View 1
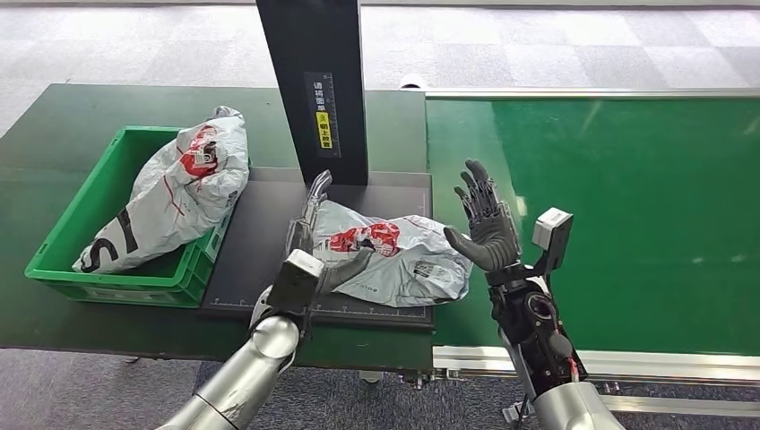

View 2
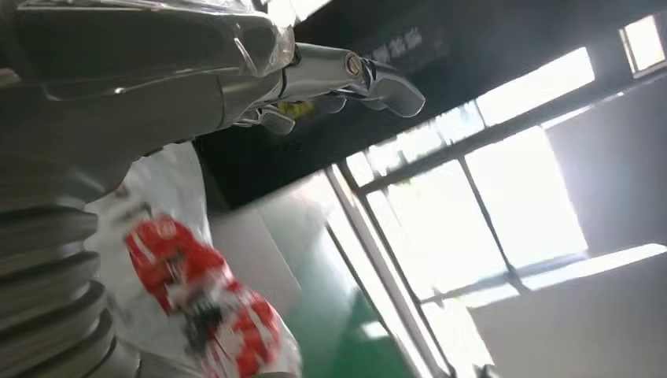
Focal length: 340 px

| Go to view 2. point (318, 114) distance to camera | 343 mm |
